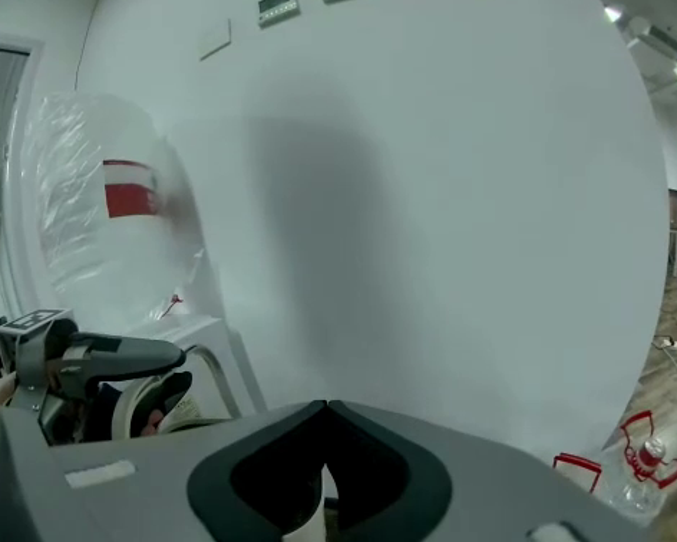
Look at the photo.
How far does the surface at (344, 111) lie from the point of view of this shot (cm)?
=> 29.6 cm
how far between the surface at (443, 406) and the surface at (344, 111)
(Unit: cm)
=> 53.1 cm
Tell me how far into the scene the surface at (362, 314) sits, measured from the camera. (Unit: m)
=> 0.346 m
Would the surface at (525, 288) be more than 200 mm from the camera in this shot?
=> yes
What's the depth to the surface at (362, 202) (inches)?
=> 12.4 in
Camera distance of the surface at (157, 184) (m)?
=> 0.318 m
